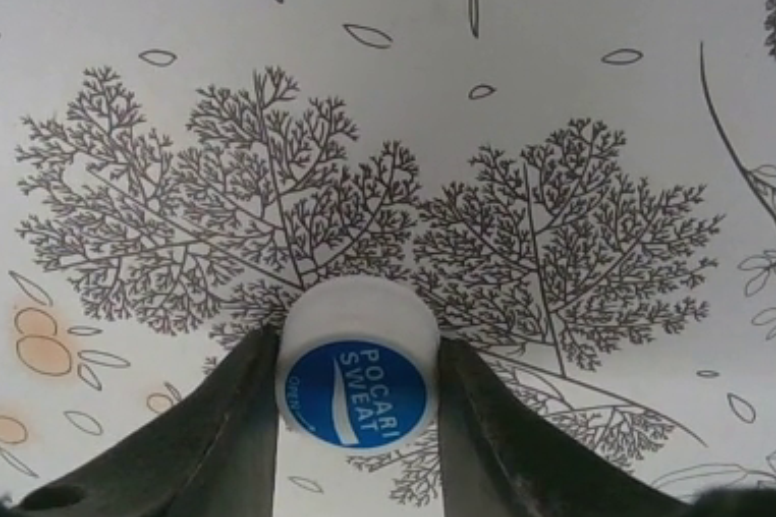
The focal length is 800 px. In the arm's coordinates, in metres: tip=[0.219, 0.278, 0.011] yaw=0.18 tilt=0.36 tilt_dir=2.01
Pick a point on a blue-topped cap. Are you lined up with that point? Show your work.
Blue-topped cap: pixel (357, 393)
Going straight down, the gripper lands at: (361, 352)
Gap right in the image: about 0.000 m
Gap up in the image: about 0.000 m
Image right, in the arm's axes = (cos(yaw), sin(yaw)) = (cos(0.18), sin(0.18)) = (0.984, 0.179)
Image up, in the arm's axes = (-sin(yaw), cos(yaw)) = (-0.179, 0.984)
Move = gap right * image right + gap up * image up = 0.000 * (0.984, 0.179) + 0.000 * (-0.179, 0.984) = (0.000, 0.000) m
Goal = tip + move = (0.219, 0.278) + (0.000, 0.000) = (0.219, 0.278) m
Length of the move = sqrt(0.000^2 + 0.000^2) = 0.000 m
Lined up (within 0.02 m)? 0.000 < 0.02, so yes
